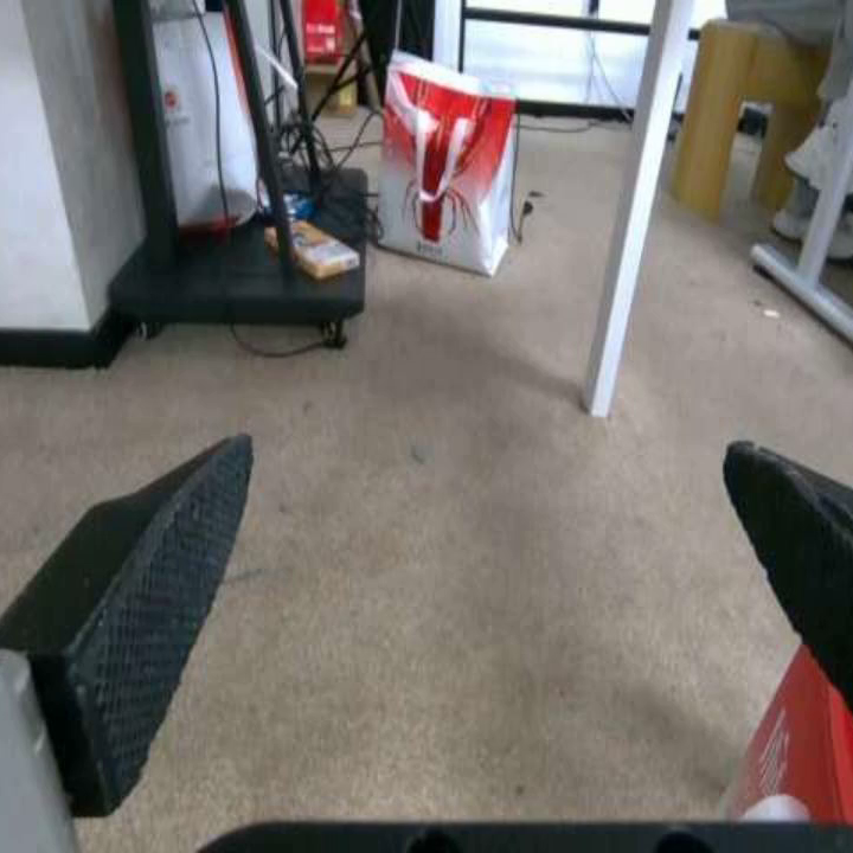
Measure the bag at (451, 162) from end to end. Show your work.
True size ≈ 29.0 cm
Endpoints: (382, 159), (512, 166)
Size in the image = √((512 - 382)² + (166 - 159)²) = 130 px
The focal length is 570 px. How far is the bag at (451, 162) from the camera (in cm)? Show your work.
Depth = focal length × true size / size in the image = 570 × 29.0 / 130 = 127.2 cm
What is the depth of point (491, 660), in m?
0.579
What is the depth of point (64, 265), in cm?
84.6
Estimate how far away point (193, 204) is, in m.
1.028
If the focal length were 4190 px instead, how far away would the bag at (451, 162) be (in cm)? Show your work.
Depth = focal length × true size / size in the image = 4190 × 29.0 / 130 = 934.7 cm
